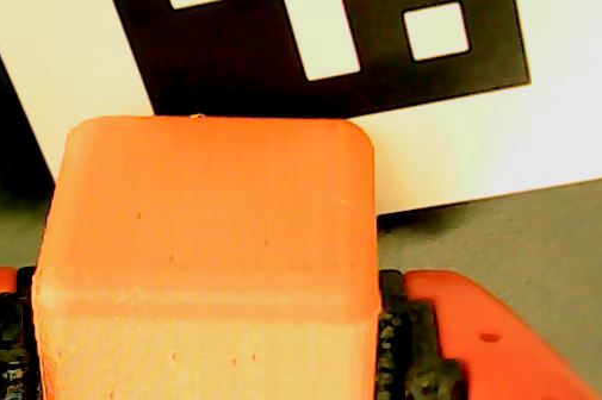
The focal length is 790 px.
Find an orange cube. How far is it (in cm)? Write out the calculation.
Position in the image: (206, 302)
Edge pixels: (34, 316), (375, 322)
Size in the image = sqrt((375 - 34)**2 + (322 - 316)**2) = 341 px
Real size ~ 4.8 cm
Depth = focal length * real size / size in the image = 790 * 4.8 / 341 = 11.1 cm
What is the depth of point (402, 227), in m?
0.16
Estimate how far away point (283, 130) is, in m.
0.13
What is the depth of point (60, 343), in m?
0.11
